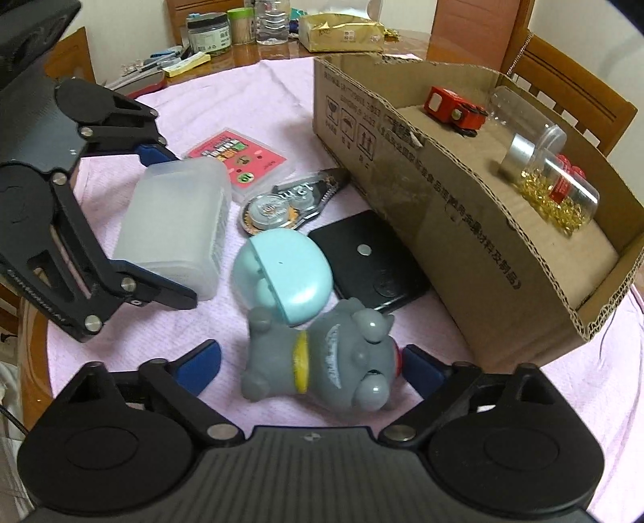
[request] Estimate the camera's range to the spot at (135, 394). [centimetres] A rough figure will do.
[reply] ~8 cm
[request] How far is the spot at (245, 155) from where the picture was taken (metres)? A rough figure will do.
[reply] ~0.22 m
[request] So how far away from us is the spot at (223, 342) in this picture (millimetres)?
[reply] ~155 mm
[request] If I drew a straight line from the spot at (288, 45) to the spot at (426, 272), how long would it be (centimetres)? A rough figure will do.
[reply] ~49 cm
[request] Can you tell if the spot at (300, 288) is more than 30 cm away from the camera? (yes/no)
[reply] no
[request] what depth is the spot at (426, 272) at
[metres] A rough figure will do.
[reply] ~0.17 m
